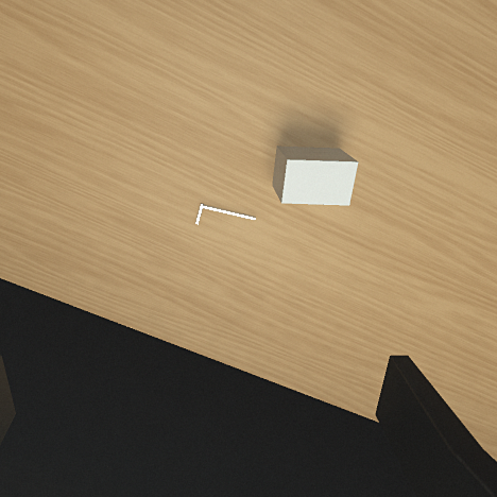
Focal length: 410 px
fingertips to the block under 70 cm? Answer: yes
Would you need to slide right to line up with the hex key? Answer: yes
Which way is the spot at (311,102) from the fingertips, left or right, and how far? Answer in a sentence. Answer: The side-to-side move that centers the gripper on the spot at (311,102) is 10.6 cm right.
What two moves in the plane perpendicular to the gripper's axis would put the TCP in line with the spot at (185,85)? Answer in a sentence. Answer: Lining the jaws up with the spot at (185,85) requires a translation of 0.8 cm left and 5.5 cm up.
